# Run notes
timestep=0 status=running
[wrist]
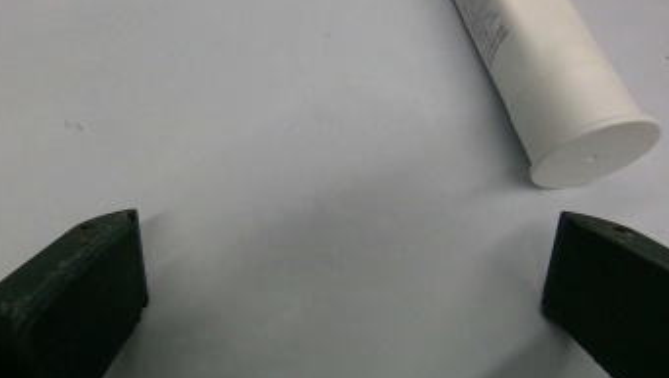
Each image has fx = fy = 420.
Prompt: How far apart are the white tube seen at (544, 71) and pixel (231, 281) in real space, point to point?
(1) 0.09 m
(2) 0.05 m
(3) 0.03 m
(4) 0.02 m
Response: (1)

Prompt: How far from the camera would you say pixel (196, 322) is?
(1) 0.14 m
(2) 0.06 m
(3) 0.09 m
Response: (3)

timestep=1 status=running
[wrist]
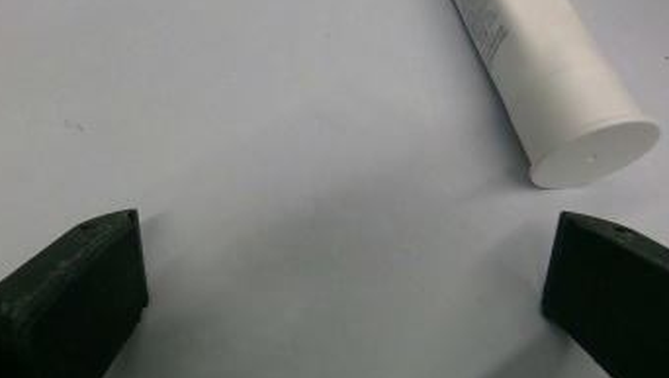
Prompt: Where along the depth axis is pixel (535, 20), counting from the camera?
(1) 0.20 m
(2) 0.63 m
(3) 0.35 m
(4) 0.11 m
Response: (4)

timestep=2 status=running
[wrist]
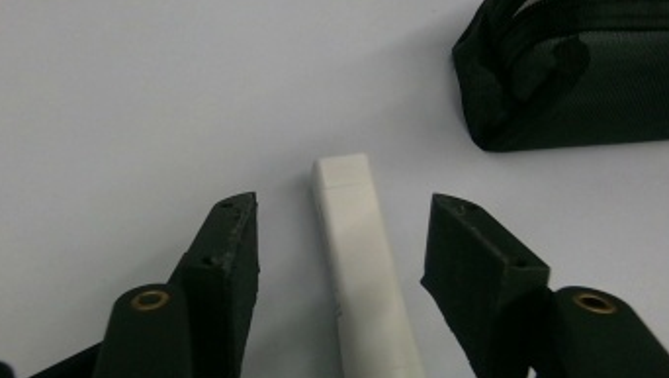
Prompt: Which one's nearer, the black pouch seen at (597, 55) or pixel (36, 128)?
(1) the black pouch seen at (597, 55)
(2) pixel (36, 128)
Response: (1)

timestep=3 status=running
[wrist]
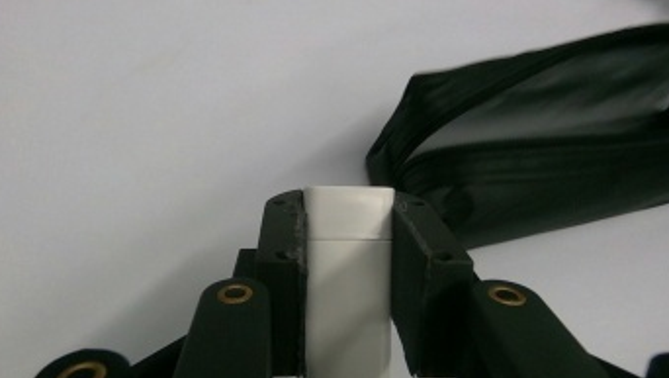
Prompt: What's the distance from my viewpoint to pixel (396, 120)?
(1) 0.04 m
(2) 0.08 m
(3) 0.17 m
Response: (3)

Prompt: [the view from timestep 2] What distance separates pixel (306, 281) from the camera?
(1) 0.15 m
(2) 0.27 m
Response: (1)

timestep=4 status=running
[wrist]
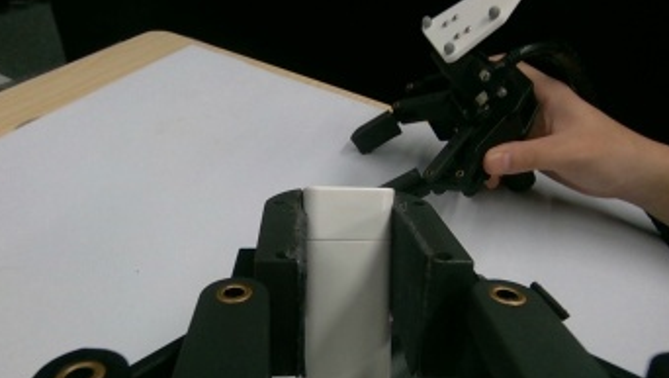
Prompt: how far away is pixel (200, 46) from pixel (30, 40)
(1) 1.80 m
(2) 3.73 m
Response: (1)

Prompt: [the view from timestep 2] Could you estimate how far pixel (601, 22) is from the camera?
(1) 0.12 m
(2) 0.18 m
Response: (1)

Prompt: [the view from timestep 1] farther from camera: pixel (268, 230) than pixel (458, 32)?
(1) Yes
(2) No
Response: (2)

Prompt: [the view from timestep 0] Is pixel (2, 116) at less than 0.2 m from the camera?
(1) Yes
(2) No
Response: (1)

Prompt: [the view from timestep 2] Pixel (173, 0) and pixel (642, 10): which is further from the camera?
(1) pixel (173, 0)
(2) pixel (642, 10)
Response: (1)

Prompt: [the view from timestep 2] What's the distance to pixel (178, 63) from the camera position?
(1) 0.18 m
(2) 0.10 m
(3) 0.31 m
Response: (1)

